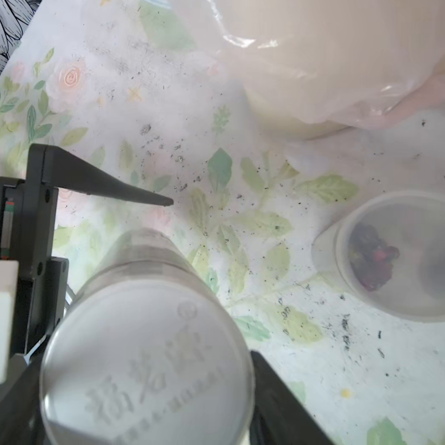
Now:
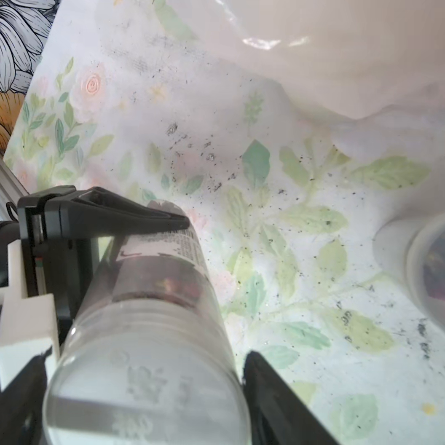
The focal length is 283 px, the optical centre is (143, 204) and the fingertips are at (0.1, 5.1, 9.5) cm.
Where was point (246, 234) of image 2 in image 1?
[206, 233]
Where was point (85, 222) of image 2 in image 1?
[68, 171]
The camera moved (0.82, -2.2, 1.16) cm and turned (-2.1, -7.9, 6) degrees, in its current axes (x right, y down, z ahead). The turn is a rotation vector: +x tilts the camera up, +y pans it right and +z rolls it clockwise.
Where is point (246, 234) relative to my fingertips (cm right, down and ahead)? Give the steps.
In image 1: (206, 233)
Lens distortion: small
Corrected for the turn = (206, 233) rotated by (2.1, 7.9, -6) degrees = (251, 214)
Disparity in y = 214 − 234 = -20 px
Pixels from centre = 214 − 204 = 10 px
Depth = (focal length × move down − pixels from centre × move ahead) / disparity = (283 × (-2.2) − 10 × 1.16) / (-20) = (-622.6 − 11.6) / (-20) = -634.2 / (-20) = 31.7 cm
Right of the camera ≈ 11.6 cm
Down from the camera ≈ 3.1 cm
Offset = (right, down, depth) − fingertips = (11.6, 3.1, 31.7) − (0.1, 5.1, 9.5) = (11.5, -2.0, 22.2) cm
Would the fingertips close on that exact spot? no
